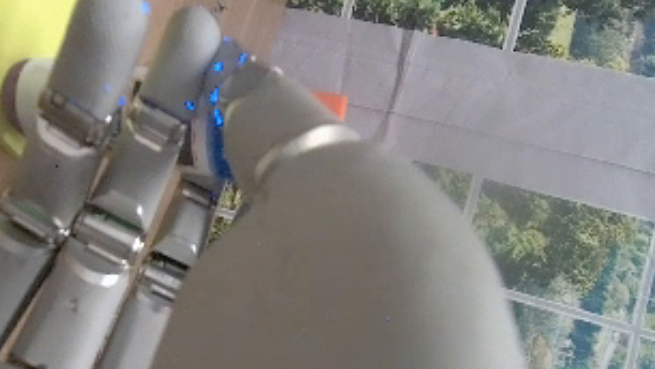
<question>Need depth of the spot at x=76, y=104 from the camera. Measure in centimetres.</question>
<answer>Around 9.5 cm.</answer>
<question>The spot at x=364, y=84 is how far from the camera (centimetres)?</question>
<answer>Around 64.2 cm.</answer>
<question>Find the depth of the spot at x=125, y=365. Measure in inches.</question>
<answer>Around 3.8 in.</answer>
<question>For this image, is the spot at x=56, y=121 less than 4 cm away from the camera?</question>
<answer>No.</answer>
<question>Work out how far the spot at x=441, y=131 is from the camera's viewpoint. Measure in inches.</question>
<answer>Around 24.9 in.</answer>
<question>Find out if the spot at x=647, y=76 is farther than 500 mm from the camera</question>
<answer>Yes.</answer>
